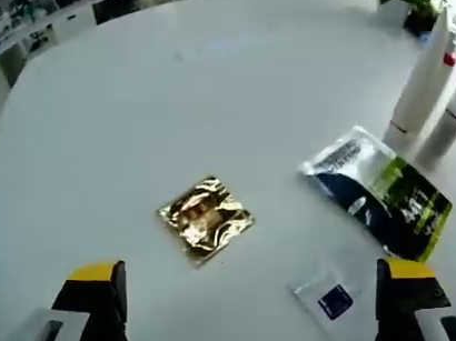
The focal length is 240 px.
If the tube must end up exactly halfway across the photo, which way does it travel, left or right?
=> left
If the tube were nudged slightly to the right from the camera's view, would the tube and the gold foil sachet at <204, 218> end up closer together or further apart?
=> further apart
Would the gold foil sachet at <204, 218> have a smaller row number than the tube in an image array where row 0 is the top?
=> no
